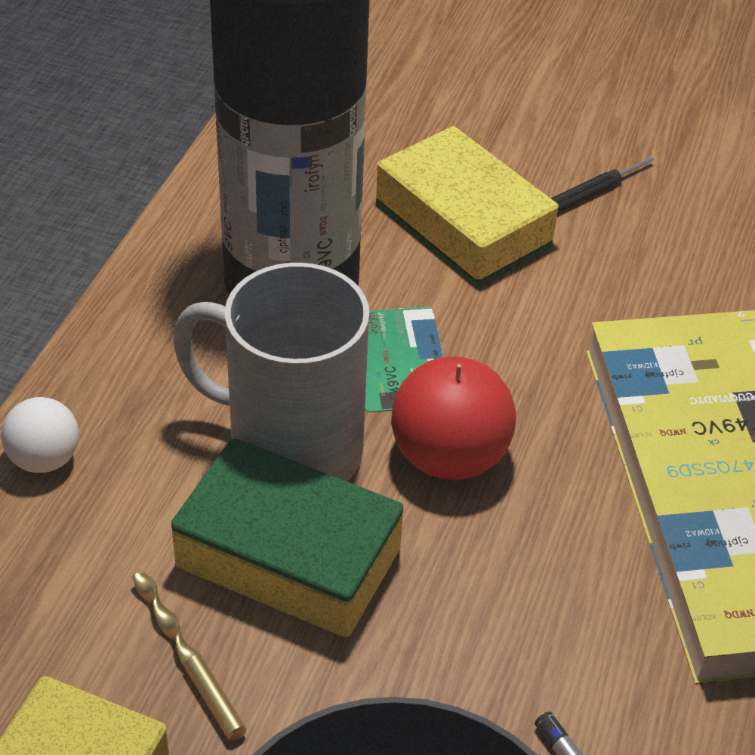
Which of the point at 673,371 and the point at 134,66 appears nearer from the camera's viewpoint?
the point at 673,371

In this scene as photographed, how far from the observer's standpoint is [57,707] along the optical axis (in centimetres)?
71.5

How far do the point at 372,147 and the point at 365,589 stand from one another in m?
0.401

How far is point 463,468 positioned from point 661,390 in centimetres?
13.7

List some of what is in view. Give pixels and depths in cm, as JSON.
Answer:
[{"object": "screwdriver", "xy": [593, 186], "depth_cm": 103.8}, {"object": "mug", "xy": [285, 391], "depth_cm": 78.7}]

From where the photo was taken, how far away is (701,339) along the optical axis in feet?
3.003

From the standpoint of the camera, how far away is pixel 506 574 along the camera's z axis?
0.821m

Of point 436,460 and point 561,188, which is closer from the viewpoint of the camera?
point 436,460

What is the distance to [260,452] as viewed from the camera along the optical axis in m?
0.823

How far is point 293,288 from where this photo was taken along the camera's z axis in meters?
0.833

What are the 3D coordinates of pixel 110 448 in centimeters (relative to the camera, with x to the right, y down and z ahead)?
(-15.5, 4.1, 87.3)

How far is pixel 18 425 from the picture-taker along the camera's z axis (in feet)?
2.724

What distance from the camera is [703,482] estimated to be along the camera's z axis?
83.7cm

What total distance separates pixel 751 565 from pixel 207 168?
0.475 metres

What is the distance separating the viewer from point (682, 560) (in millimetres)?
799

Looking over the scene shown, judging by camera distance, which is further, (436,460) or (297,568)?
(436,460)

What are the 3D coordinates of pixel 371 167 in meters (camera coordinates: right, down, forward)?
(-0.004, -0.148, 1.059)

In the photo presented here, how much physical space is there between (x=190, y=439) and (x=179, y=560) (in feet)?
0.310
